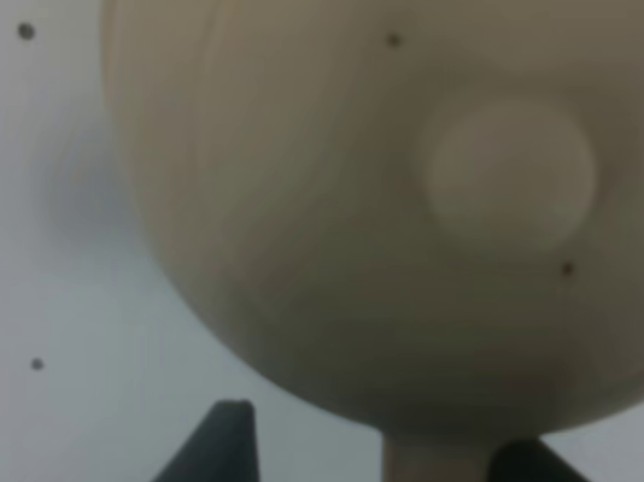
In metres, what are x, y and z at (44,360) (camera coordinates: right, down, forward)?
(-0.060, 0.026, 0.159)

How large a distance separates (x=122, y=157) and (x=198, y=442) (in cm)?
6.0

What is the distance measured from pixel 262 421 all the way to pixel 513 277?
8.4 centimetres

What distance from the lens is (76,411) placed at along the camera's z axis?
0.162 meters

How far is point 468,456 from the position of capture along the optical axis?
0.336 ft

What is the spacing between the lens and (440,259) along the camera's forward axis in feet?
0.303

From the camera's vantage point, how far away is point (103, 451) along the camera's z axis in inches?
6.49

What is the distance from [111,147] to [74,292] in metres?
0.033

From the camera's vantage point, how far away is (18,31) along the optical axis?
13.6 centimetres

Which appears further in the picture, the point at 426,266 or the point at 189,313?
the point at 189,313

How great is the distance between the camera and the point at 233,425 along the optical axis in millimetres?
105

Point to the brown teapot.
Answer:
[415,192]

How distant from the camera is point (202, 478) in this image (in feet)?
0.298

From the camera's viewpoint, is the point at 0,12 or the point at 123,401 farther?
the point at 123,401

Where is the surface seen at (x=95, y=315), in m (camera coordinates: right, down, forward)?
(-0.047, 0.015, 0.154)

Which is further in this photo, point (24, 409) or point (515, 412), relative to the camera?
point (24, 409)

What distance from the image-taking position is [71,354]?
15.7cm

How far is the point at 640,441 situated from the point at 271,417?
0.078 meters
